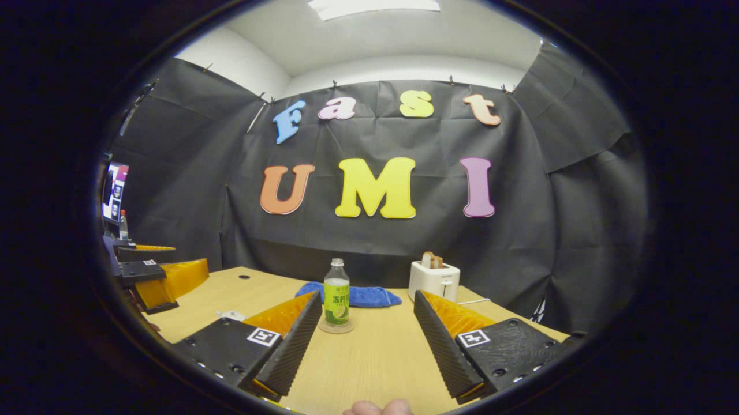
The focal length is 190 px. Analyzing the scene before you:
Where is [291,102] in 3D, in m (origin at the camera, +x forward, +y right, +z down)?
(1.100, -0.618, -0.959)

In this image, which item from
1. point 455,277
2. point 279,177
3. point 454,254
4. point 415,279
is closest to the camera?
point 455,277

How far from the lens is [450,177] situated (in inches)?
30.26

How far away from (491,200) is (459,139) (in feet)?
1.311

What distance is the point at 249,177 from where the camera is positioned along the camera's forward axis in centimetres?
95.7

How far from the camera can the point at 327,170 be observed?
88.5 cm

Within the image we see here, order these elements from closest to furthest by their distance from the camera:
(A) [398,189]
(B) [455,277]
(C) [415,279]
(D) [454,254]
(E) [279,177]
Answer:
(B) [455,277]
(C) [415,279]
(D) [454,254]
(A) [398,189]
(E) [279,177]

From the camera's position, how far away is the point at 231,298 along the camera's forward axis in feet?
1.356

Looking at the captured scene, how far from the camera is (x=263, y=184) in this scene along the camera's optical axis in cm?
94.0

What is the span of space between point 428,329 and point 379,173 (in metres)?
0.788

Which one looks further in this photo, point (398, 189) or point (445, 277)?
point (398, 189)

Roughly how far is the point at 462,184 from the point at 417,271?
0.472 meters

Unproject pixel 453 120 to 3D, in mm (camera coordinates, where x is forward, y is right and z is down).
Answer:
(862, 463, -594)

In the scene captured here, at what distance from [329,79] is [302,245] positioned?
1809 mm

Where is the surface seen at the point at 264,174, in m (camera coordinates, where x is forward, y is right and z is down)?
(0.957, -0.643, -0.253)

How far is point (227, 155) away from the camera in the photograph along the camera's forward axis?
0.933m

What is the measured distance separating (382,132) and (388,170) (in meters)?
0.270

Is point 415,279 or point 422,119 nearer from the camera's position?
point 415,279

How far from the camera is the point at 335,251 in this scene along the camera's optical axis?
0.775m

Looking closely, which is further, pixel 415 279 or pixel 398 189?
pixel 398 189

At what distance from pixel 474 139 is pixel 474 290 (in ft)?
2.756

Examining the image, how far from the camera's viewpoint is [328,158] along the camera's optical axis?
903 millimetres

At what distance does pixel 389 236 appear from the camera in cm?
75.6
